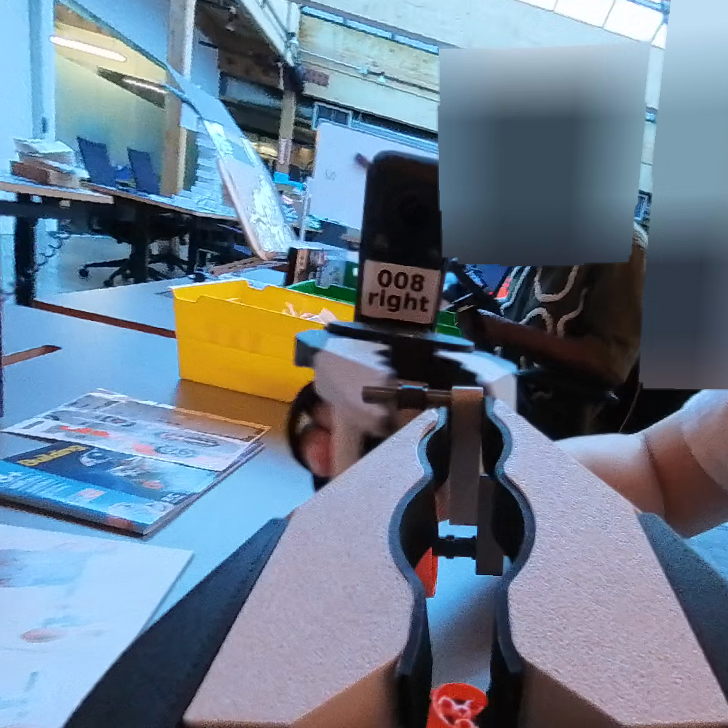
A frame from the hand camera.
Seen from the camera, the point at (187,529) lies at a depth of 38.5 cm.
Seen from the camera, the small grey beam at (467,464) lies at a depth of 13.7 cm.
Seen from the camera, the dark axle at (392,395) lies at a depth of 15.6 cm.
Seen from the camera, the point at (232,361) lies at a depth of 67.8 cm.
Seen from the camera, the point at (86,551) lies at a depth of 34.4 cm.
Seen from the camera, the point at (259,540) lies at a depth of 9.2 cm.
